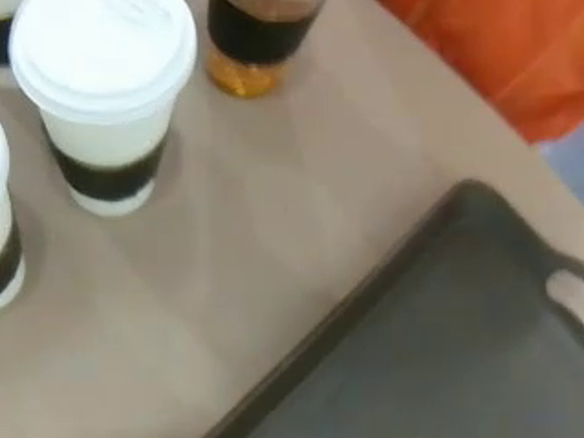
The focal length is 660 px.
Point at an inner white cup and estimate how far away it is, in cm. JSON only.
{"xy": [103, 35], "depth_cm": 29.1}
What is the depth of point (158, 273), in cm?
43.7
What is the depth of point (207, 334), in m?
0.430
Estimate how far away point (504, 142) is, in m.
0.504
